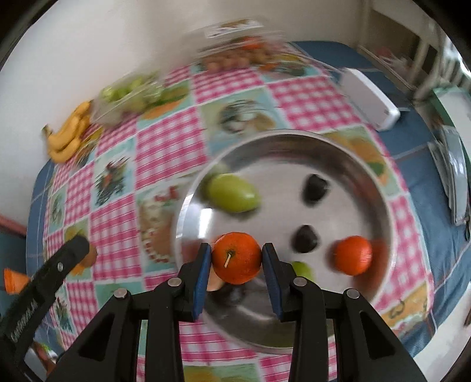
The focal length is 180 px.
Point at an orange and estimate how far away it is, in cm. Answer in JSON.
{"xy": [237, 257], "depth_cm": 11.9}
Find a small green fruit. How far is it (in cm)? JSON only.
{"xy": [303, 269], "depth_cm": 15.1}
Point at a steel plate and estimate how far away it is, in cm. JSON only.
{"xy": [363, 196], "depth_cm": 17.0}
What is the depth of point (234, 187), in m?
0.182
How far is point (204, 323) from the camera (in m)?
0.173
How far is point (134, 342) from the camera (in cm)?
5.0
